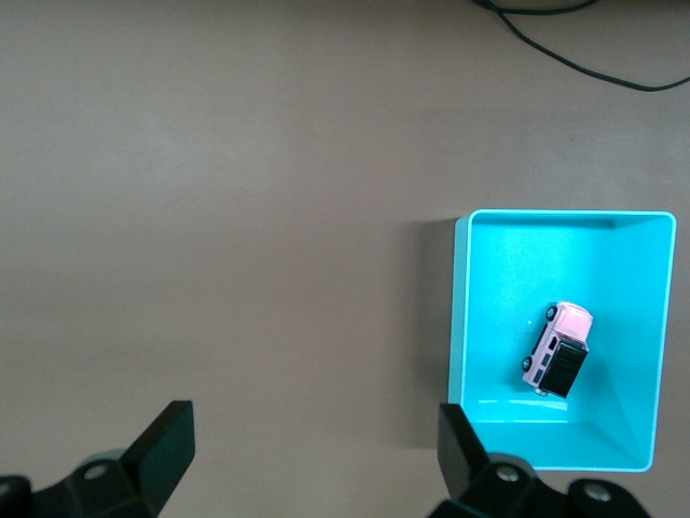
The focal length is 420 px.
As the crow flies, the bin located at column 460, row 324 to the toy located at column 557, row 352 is 14.7cm.
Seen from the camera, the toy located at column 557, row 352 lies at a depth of 51.4cm.
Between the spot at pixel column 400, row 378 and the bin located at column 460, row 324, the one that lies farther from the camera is the spot at pixel column 400, row 378.
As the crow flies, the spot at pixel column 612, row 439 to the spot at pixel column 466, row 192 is 36.4cm.
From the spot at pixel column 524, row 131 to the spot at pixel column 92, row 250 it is 57.8cm.
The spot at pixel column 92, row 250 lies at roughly 54.7cm from the camera.
